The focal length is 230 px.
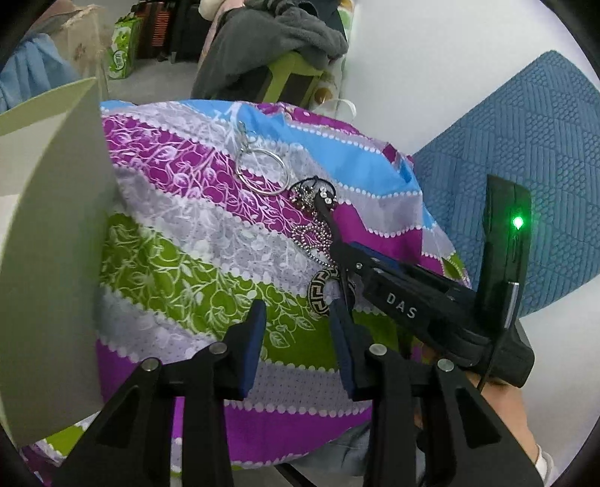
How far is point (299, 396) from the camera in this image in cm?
14.7

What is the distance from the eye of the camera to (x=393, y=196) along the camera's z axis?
0.920ft

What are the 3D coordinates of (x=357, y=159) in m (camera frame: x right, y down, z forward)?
(0.080, -0.117, 0.284)

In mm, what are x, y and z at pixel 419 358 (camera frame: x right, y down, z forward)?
(122, 111, 187)

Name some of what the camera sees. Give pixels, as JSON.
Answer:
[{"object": "black-and-white patterned bangle", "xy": [322, 290]}, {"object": "pale green box", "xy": [56, 224]}, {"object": "blue cushion", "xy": [525, 180]}]

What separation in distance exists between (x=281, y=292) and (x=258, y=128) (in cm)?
19.1

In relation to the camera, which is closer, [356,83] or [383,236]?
[383,236]

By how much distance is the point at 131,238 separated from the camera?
136mm

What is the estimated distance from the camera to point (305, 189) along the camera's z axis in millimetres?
241

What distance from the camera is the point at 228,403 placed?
4.72 inches

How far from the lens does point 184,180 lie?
182 mm

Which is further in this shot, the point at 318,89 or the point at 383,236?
the point at 318,89

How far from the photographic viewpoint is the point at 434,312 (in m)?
0.094

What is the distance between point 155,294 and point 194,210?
74 millimetres

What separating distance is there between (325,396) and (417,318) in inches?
4.19

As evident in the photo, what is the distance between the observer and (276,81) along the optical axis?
1.621 ft

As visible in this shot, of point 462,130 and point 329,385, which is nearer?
point 329,385

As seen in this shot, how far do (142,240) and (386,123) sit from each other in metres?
0.621
